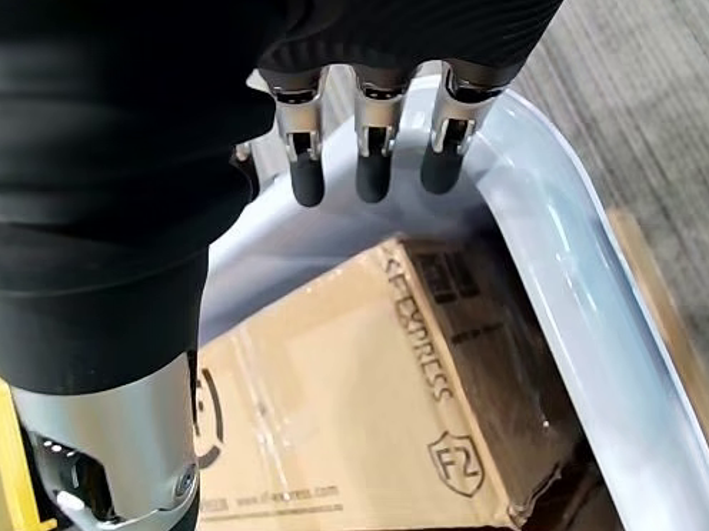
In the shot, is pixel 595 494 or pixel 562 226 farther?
pixel 595 494

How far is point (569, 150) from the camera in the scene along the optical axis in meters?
0.16

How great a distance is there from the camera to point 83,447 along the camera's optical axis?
0.235ft

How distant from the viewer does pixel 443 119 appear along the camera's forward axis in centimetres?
13.1

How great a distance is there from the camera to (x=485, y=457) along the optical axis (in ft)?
0.69

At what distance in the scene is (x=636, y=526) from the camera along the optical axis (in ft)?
0.44

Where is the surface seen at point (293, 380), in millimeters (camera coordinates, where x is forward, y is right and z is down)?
(282, -38, 72)

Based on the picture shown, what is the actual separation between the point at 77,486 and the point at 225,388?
0.26 m

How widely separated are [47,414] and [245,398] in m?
0.25

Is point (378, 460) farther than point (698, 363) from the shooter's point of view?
No

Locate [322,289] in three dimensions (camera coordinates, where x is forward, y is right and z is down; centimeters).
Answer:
(27.0, -1.9, 1.4)

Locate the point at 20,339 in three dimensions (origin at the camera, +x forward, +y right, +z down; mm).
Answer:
(60, -45, 10)

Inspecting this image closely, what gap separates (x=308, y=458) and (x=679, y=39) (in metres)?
0.58

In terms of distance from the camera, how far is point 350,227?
261 millimetres

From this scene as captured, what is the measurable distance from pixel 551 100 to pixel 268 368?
1.636 ft

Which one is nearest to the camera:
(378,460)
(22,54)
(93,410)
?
(22,54)

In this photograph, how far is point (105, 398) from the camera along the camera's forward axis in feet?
0.22

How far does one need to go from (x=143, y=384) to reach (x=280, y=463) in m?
0.24

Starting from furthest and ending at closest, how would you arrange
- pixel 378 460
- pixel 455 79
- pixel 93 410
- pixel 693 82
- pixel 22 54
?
pixel 693 82
pixel 378 460
pixel 455 79
pixel 93 410
pixel 22 54

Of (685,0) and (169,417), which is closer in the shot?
(169,417)

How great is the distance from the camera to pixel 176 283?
6.5 cm

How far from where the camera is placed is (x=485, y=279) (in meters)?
0.27

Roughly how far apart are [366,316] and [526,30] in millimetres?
183
